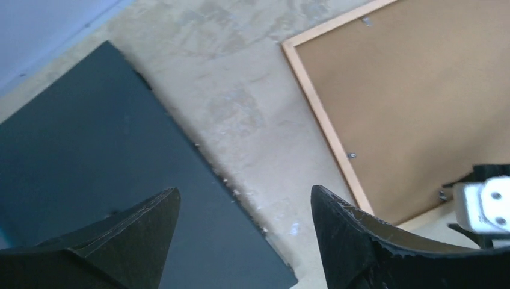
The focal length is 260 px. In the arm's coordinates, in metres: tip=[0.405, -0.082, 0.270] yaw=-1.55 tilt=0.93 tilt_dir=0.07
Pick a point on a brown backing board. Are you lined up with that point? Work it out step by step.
Brown backing board: pixel (404, 79)
Where the gripper would land if lowered vertically: (263, 179)
Error right in the image ≈ 0.220 m
Error up in the image ≈ 0.154 m
Image right, in the arm's axes = (cos(yaw), sin(yaw)) = (cos(-1.55), sin(-1.55)) = (0.021, -1.000)
Image up, in the arm's axes = (-sin(yaw), cos(yaw)) = (1.000, 0.021)
Move = error right × image right + error up × image up = 0.220 × (0.021, -1.000) + 0.154 × (1.000, 0.021) = (0.159, -0.217) m
Target = tip + move = (0.405, -0.082) + (0.159, -0.217) = (0.564, -0.299) m
Distance to move = √(0.159² + (-0.217)²) = 0.269 m
Lined up (within 0.02 m)? 0.269 ≥ 0.02, so no
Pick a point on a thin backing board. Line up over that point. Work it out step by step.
Thin backing board: pixel (98, 150)
Where the gripper would land if lowered vertically: (263, 179)
Error right in the image ≈ -0.233 m
Error up in the image ≈ 0.041 m
Image right, in the arm's axes = (cos(yaw), sin(yaw)) = (cos(-1.55), sin(-1.55)) = (0.021, -1.000)
Image up, in the arm's axes = (-sin(yaw), cos(yaw)) = (1.000, 0.021)
Move = error right × image right + error up × image up = -0.233 × (0.021, -1.000) + 0.041 × (1.000, 0.021) = (0.036, 0.234) m
Target = tip + move = (0.405, -0.082) + (0.036, 0.234) = (0.441, 0.152) m
Distance to move = √(0.036² + 0.234²) = 0.237 m
Already lined up (within 0.02 m)? 0.237 ≥ 0.02, so no
